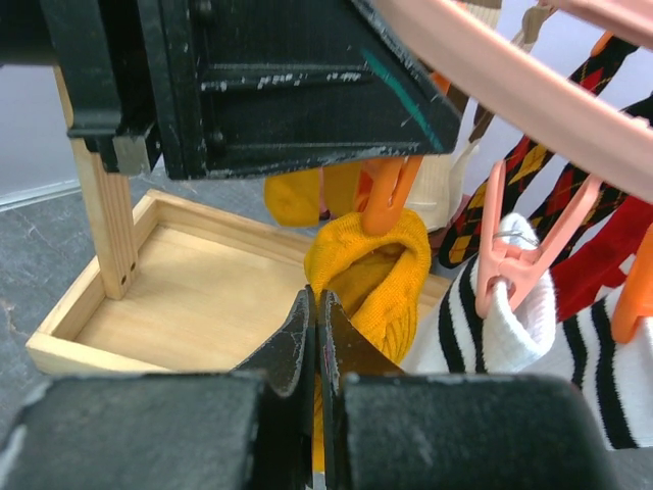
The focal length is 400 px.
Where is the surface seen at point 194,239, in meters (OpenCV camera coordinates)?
(-0.176, -0.009, 0.538)

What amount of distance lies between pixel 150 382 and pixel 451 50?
0.356ft

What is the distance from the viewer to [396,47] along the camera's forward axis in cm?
10.4

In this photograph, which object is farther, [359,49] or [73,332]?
[73,332]

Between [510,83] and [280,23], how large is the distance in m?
0.06

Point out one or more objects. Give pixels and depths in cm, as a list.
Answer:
- mustard sock [372, 271]: 16.1 cm

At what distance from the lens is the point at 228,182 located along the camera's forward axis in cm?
64.6

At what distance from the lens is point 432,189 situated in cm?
47.5

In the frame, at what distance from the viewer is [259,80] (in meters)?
0.10

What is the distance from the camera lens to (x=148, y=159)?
0.09m

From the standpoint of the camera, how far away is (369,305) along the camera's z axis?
0.488ft

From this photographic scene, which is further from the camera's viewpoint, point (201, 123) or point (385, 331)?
point (385, 331)

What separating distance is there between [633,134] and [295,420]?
0.349ft

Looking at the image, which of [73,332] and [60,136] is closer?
[73,332]

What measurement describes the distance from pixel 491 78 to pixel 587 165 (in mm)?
35

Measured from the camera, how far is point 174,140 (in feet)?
0.30

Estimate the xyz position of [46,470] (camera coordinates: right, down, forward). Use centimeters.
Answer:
(-2.1, 1.7, 2.9)

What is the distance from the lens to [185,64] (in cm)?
8.4
